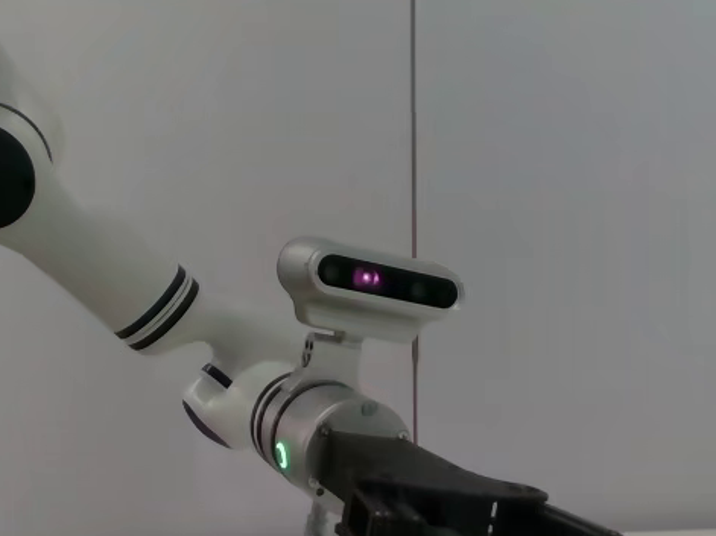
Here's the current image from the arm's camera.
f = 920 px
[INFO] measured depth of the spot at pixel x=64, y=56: 28.9 in
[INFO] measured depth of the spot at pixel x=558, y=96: 30.7 in
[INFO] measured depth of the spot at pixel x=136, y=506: 30.7 in
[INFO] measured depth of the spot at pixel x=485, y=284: 31.2 in
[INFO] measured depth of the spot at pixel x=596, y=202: 31.3 in
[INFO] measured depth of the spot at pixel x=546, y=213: 31.1 in
